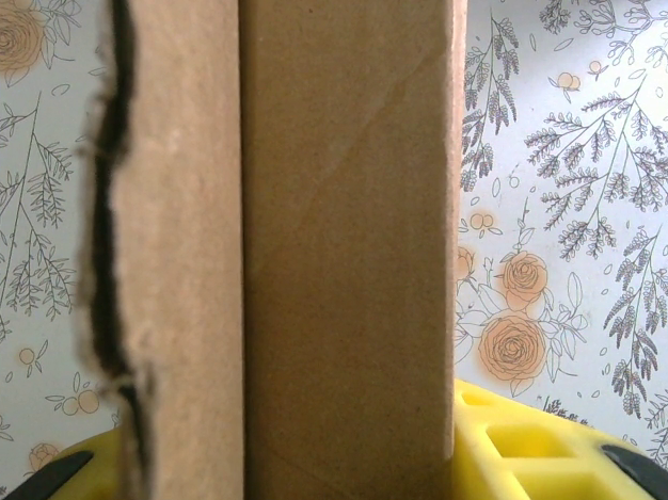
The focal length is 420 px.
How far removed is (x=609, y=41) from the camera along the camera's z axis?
0.245 metres

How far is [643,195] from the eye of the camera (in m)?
0.241

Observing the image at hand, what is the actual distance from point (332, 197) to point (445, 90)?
2.3cm

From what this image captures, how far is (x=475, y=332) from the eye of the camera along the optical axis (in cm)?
23.5

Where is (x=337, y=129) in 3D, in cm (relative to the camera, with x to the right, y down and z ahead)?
(0.1, -1.8, 6.4)

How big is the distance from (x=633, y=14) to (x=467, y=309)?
0.204 meters

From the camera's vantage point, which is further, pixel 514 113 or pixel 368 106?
pixel 514 113

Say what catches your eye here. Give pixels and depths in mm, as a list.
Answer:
- cardboard wall (345, 263): 64 mm

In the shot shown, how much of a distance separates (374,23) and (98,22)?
0.246m

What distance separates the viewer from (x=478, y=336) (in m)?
0.235

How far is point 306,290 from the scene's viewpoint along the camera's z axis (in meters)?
0.065

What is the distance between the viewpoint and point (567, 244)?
239 millimetres

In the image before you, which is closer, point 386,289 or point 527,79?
point 386,289

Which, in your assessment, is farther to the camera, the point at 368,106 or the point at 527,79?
the point at 527,79

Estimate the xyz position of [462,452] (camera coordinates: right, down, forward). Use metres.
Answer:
(0.021, 0.033, 0.066)

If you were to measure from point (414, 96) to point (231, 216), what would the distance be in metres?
0.033

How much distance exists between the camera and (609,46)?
24.5 centimetres

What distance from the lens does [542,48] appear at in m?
0.244
